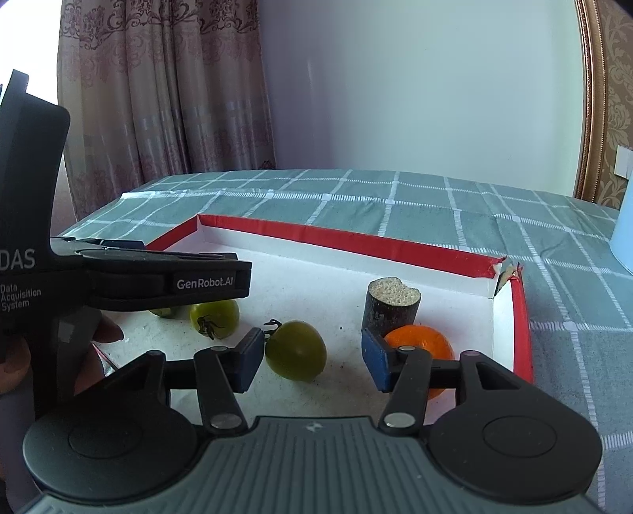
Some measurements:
depth from camera, the red-rimmed white tray at pixel [313, 275] vs the orange at pixel [427, 338]: farther
Which way the orange at pixel [427, 338] moves to reach the red-rimmed white tray at pixel [313, 275], left or right in the image: left.
For the orange at pixel [427, 338] to end up where the green tomato at pixel [295, 352] is, the camera-frame move is 7.0 centimetres to the left, 0.9 centimetres down and 1.2 centimetres forward.
The green tomato at pixel [295, 352] sits, compared with the dark sugarcane stub at pixel [392, 304], to the left in the photo.
